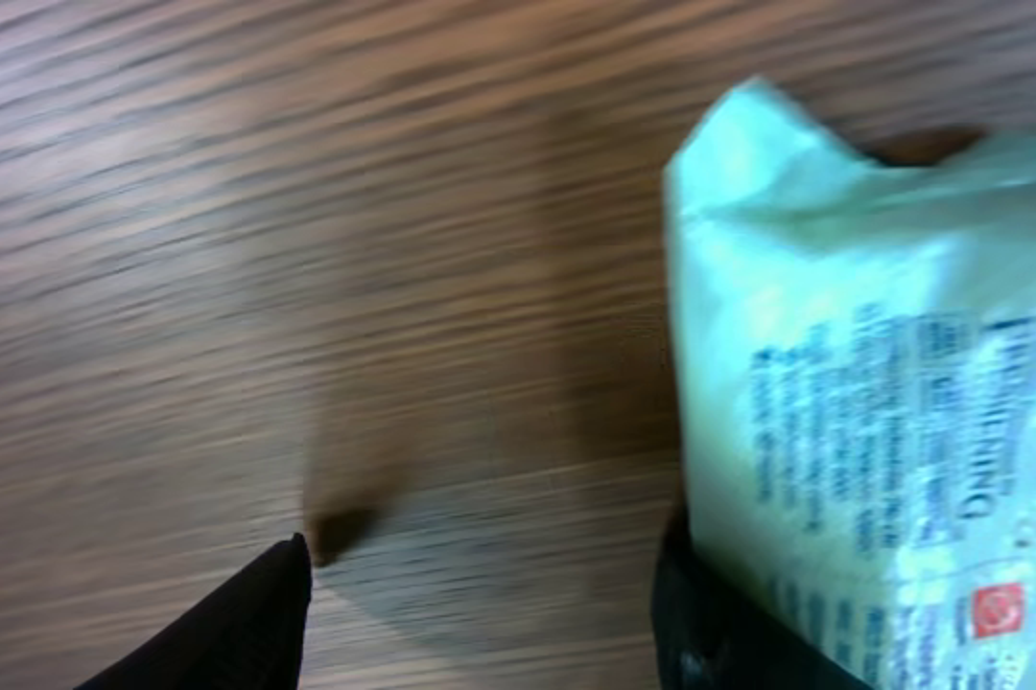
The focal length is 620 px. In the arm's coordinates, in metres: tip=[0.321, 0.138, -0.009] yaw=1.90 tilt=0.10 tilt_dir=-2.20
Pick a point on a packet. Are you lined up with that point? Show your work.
Packet: at (885, 288)
Going straight down, the gripper lands at: (481, 561)
Offset right in the image ≈ 0.044 m
Offset up in the image ≈ 0.048 m
Image right, in the arm's axes = (cos(yaw), sin(yaw)) = (cos(1.90), sin(1.90)) = (-0.323, 0.946)
Image up, in the arm's axes = (-sin(yaw), cos(yaw)) = (-0.946, -0.323)
Move = offset right × image right + offset up × image up = 0.044 × (-0.323, 0.946) + 0.048 × (-0.946, -0.323) = (-0.060, 0.026) m
New position = tip + move = (0.321, 0.138) + (-0.060, 0.026) = (0.261, 0.164) m
Length of the move = √((-0.060)² + 0.026²) = 0.065 m
Lined up (within 0.02 m)? 0.065 ≥ 0.02, so no
